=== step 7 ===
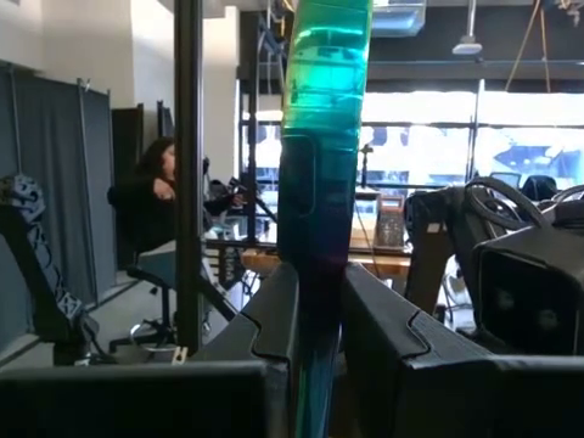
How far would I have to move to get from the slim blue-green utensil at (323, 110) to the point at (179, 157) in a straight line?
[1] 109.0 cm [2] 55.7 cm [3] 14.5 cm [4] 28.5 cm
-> [2] 55.7 cm
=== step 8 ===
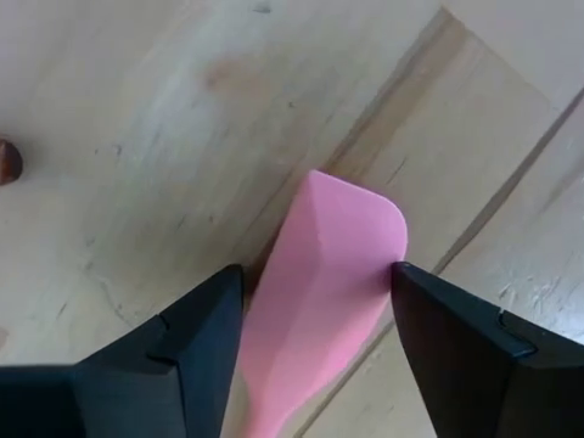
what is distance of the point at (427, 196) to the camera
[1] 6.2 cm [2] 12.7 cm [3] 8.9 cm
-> [3] 8.9 cm
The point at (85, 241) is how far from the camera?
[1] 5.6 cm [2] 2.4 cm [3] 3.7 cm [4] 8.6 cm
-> [4] 8.6 cm
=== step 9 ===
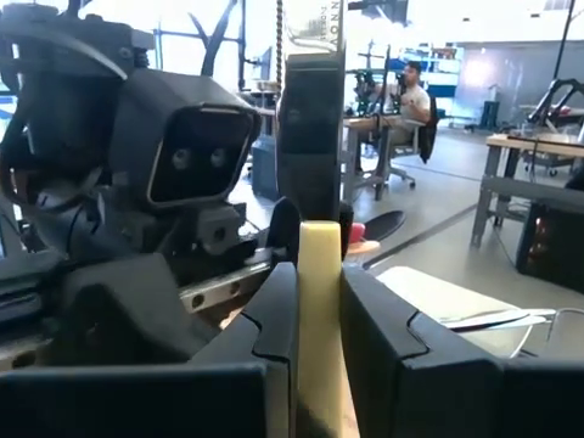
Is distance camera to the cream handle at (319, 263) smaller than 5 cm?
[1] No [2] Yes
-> [1] No
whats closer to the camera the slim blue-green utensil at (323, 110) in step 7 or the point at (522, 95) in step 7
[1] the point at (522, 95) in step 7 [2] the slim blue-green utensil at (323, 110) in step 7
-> [2] the slim blue-green utensil at (323, 110) in step 7
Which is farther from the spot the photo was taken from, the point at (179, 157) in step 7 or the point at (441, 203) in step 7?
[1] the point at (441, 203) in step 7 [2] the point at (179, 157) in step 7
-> [2] the point at (179, 157) in step 7
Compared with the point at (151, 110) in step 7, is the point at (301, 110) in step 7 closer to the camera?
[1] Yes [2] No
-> [1] Yes
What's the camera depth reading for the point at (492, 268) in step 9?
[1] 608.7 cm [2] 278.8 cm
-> [2] 278.8 cm
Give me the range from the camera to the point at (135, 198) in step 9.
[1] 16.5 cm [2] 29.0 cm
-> [1] 16.5 cm
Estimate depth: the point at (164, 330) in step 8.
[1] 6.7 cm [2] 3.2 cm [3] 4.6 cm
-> [1] 6.7 cm
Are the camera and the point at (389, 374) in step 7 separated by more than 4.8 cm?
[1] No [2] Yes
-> [2] Yes
